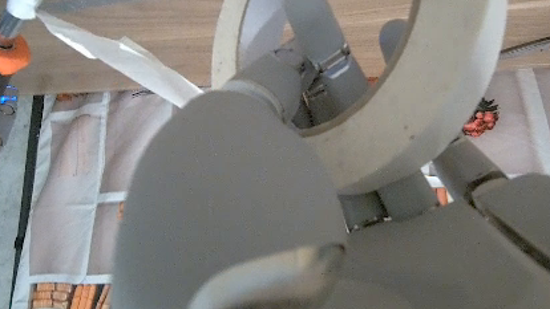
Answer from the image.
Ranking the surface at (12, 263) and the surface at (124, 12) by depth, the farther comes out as the surface at (12, 263).
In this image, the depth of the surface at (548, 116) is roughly 43.4 centimetres.
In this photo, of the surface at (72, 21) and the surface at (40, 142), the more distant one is the surface at (40, 142).
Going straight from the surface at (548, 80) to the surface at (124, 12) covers 67.0 centimetres.
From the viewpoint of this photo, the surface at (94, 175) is 73.5 centimetres away.
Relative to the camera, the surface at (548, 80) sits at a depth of 44.8 centimetres.
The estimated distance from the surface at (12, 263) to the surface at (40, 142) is 33.0 centimetres.
